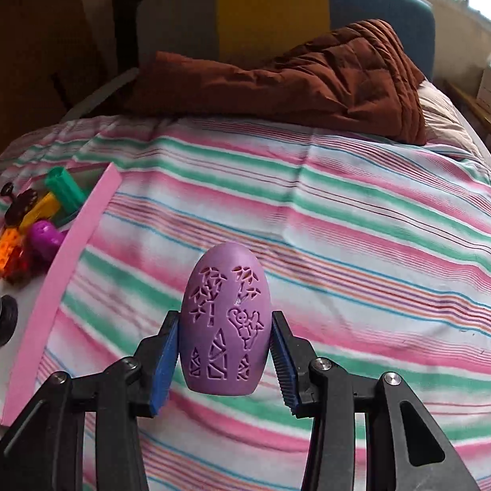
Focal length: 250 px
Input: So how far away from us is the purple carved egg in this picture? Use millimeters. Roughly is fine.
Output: 100
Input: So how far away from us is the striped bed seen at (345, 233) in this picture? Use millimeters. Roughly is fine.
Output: 201
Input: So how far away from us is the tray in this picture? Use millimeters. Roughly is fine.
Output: 195
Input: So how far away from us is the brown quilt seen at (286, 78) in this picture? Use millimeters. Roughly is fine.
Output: 257
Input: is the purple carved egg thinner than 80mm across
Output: yes
